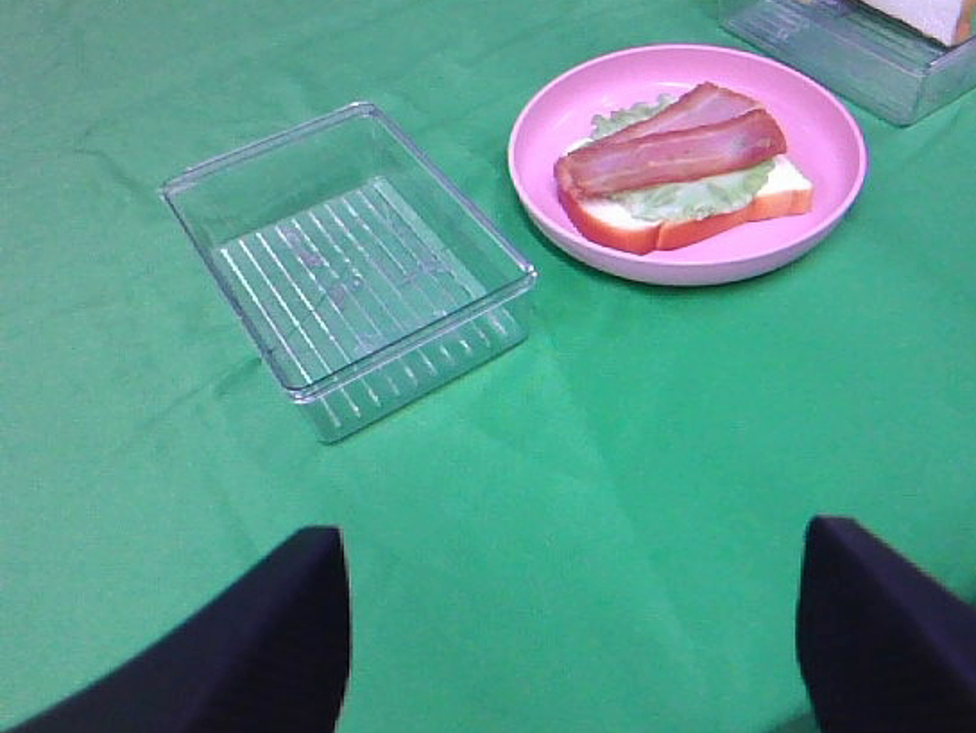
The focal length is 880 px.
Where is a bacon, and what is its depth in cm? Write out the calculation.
Position in the image: (742, 140)
Edge pixels: (558, 179), (781, 132)
Size in the image = sqrt((781 - 558)^2 + (179 - 132)^2) = 228 px
Real size: about 13.5 cm
Depth = focal length * real size / size in the image = 880 * 13.5 / 228 = 52.1 cm
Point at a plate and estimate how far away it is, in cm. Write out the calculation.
Position in the image: (826, 140)
Edge pixels: (509, 164), (865, 164)
Size in the image = 865 - 509 = 356 px
Real size: about 20.7 cm
Depth = focal length * real size / size in the image = 880 * 20.7 / 356 = 51.2 cm
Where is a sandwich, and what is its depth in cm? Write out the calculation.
Position in the image: (667, 174)
Edge pixels: (562, 201), (784, 139)
Size in the image = sqrt((784 - 562)^2 + (201 - 139)^2) = 230 px
Real size: about 13.7 cm
Depth = focal length * real size / size in the image = 880 * 13.7 / 230 = 52.4 cm
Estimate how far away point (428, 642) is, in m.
0.37
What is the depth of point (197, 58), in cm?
66.9
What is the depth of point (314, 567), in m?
0.10
